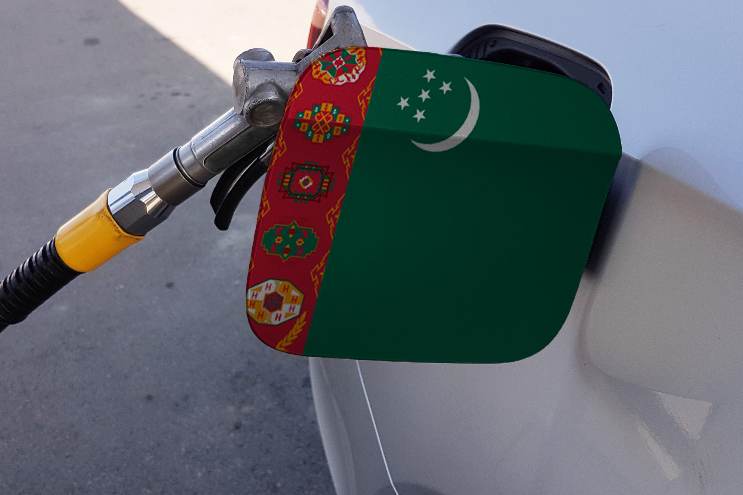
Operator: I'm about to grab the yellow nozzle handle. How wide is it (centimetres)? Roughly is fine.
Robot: Roughly 4 centimeters.
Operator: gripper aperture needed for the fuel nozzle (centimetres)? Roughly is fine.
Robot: Roughly 4 centimeters.
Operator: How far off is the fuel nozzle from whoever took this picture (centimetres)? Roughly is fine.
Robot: Roughly 77 centimeters.
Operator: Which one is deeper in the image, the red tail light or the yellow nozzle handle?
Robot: The red tail light.
